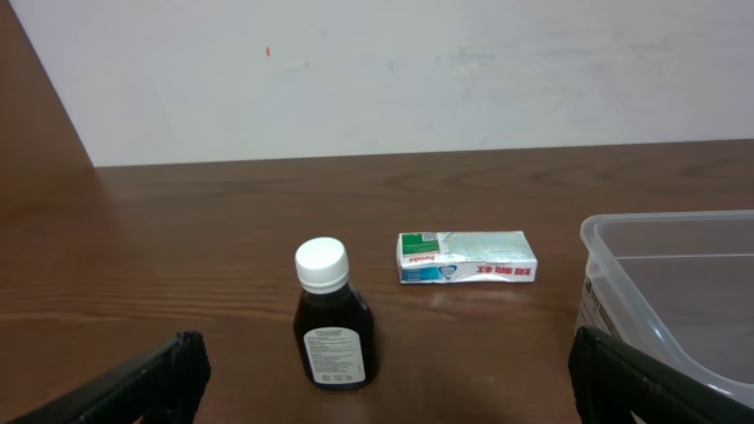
With the gripper as reference, the bottle at pixel 333,324 sits to the left.
In the gripper's forward direction, the gap from the tips to the bottle at pixel 333,324 measures 10.8 cm.
For alignment with the box at pixel 441,258, the direction of travel is right.
